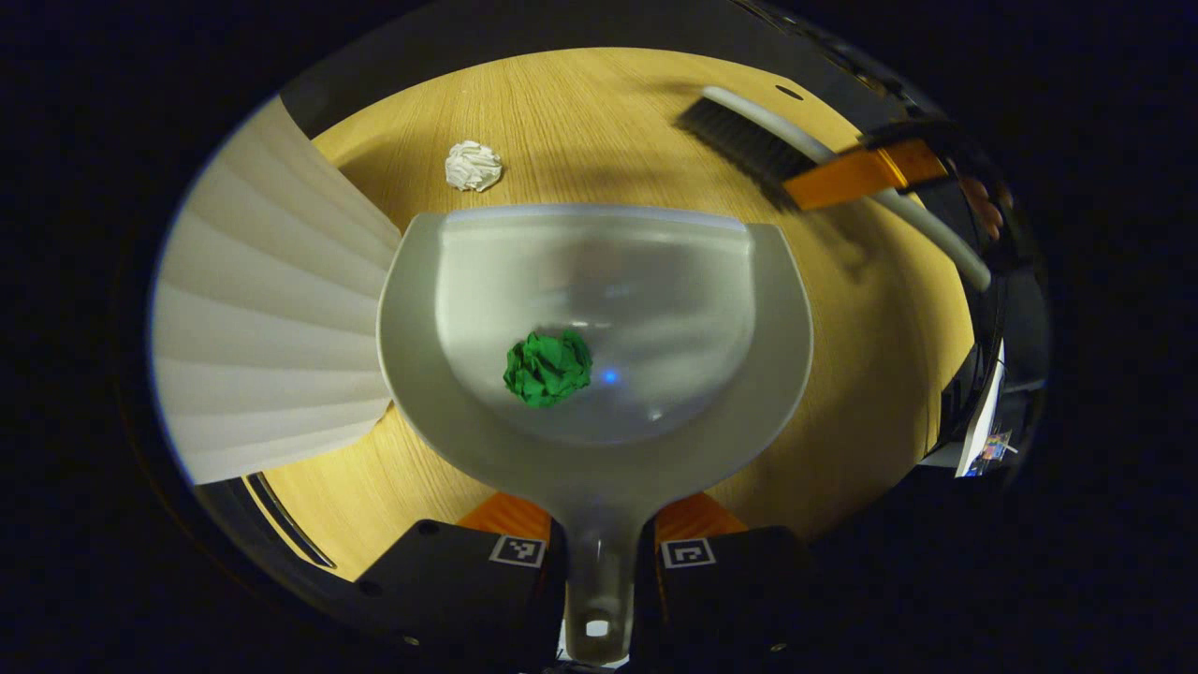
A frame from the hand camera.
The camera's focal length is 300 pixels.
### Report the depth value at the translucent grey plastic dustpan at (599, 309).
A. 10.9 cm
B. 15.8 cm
B

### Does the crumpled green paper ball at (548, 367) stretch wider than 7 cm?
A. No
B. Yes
A

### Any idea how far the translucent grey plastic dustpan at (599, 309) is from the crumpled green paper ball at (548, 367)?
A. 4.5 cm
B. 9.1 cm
A

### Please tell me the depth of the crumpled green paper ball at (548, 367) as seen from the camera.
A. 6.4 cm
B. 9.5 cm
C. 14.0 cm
C

